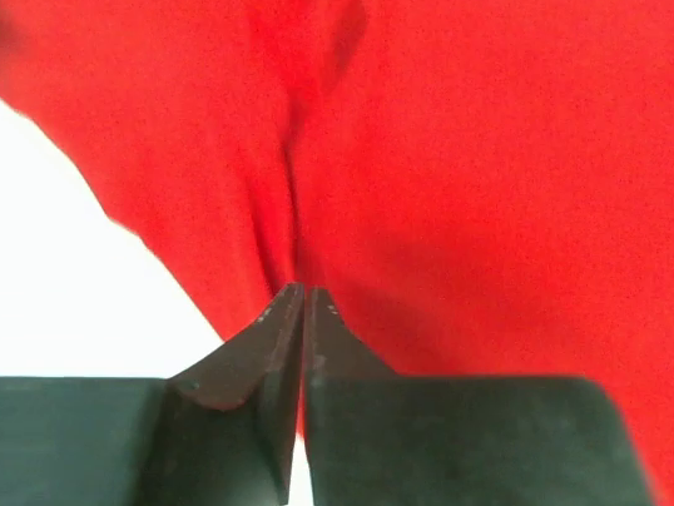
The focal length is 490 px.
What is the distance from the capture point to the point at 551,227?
0.20m

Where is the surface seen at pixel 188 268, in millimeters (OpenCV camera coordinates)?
(-73, 8, 238)

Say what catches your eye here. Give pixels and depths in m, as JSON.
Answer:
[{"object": "red cloth", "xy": [462, 164], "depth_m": 0.198}]

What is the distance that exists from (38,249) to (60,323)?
4.5cm

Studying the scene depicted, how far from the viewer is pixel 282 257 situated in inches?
8.73

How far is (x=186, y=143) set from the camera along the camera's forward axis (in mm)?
228

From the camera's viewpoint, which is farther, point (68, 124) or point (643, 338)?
point (68, 124)

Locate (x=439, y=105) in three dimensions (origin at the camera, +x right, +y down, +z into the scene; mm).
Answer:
(41, -59, 196)

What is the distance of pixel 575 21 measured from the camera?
0.584 feet

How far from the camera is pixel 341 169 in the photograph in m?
0.21

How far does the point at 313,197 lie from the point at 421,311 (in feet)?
0.23

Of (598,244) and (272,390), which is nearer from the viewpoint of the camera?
(272,390)

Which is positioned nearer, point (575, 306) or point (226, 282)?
point (575, 306)

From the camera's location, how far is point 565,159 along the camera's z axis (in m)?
0.19

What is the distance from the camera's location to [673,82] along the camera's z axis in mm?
174

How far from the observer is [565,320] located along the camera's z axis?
0.658 feet

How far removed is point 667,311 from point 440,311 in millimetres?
85

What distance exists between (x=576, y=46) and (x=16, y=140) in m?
0.28
